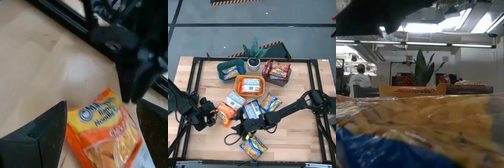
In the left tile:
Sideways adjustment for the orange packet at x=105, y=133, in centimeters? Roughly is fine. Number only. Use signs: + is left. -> -2
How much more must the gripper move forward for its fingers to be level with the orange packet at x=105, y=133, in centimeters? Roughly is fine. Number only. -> 8
